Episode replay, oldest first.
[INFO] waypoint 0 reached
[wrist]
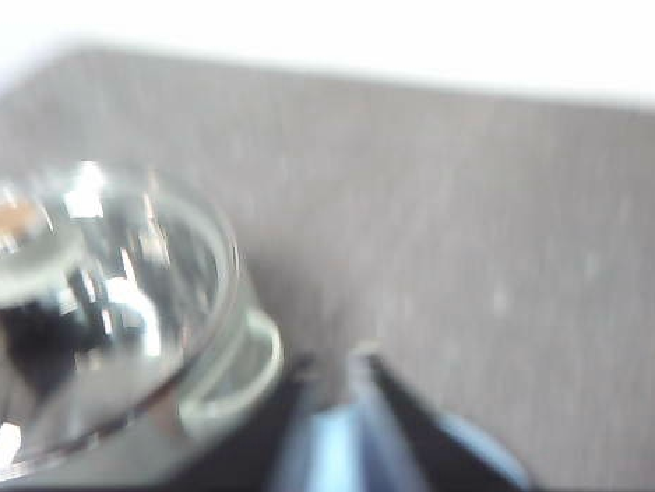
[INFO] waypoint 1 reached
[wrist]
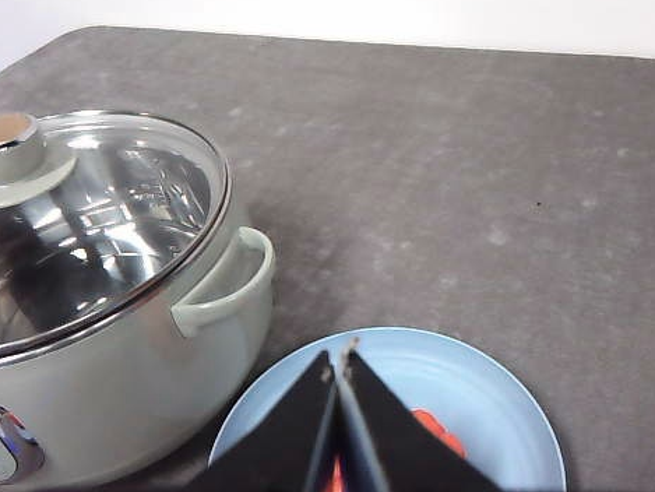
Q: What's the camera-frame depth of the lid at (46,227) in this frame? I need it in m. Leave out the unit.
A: 0.460
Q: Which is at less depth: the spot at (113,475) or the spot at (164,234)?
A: spot at (113,475)
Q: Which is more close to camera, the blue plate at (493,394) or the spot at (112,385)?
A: spot at (112,385)
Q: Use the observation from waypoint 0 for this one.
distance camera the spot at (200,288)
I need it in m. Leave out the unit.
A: 0.450
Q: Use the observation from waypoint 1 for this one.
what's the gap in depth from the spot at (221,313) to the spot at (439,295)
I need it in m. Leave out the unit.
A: 0.143
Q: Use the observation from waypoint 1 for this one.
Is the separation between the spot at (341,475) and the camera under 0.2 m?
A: yes
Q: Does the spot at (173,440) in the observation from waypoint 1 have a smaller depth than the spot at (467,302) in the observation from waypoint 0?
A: yes
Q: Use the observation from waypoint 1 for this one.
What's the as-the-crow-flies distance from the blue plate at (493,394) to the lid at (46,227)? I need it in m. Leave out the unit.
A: 0.331
